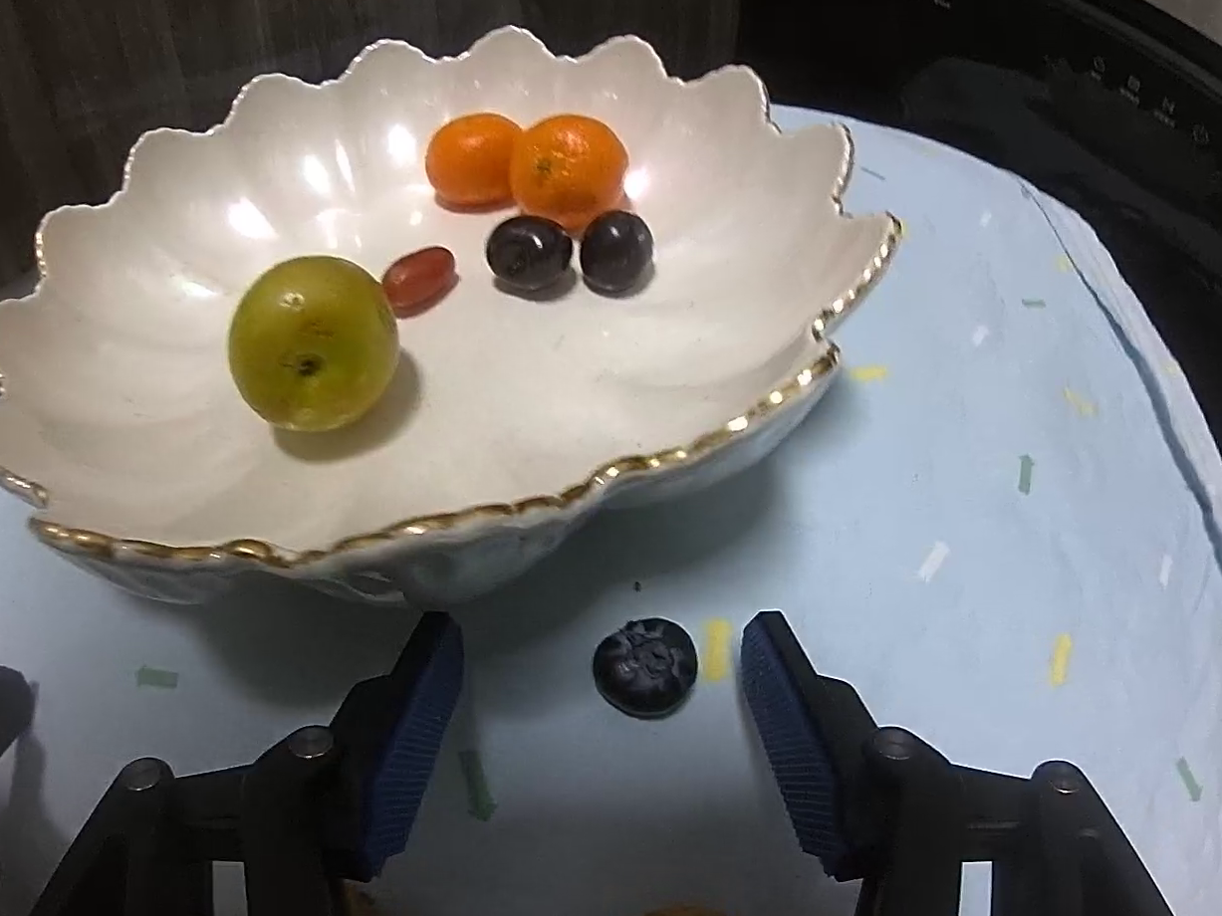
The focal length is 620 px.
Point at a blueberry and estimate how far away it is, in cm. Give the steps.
Position in the image: (644, 668)
Edges: (603, 697), (692, 641)
Apparent size = √((692 − 603)² + (697 − 641)²) = 105 px
Actual size ≈ 2.2 cm
Depth = focal length × actual size / apparent size = 620 × 2.2 / 105 = 13.0 cm
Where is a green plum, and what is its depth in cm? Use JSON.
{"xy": [313, 336], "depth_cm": 13.7}
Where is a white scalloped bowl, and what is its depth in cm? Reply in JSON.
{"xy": [523, 416], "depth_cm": 17.0}
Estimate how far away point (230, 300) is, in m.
0.206
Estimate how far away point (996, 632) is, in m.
0.132
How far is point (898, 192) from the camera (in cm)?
28.0
